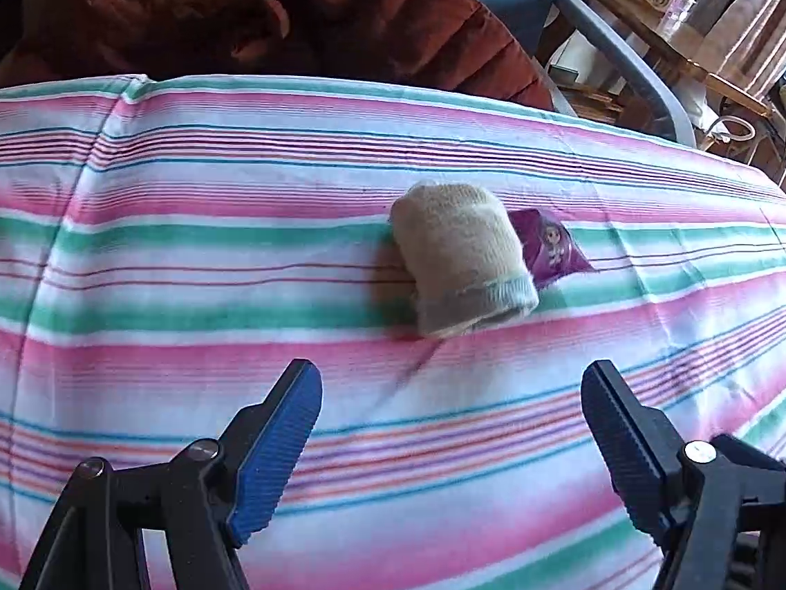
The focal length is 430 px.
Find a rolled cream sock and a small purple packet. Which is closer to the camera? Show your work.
Rolled cream sock: at (460, 259), depth ≈ 18.3 cm
Small purple packet: at (553, 246), depth ≈ 21.9 cm
Comparison: 18.3 < 21.9
Closer: rolled cream sock
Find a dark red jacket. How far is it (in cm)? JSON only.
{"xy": [334, 14], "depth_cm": 39.1}
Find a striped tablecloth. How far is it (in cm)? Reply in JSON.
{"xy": [183, 318], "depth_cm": 15.5}
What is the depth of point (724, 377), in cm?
24.9
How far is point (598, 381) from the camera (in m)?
0.10
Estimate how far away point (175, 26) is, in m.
0.37
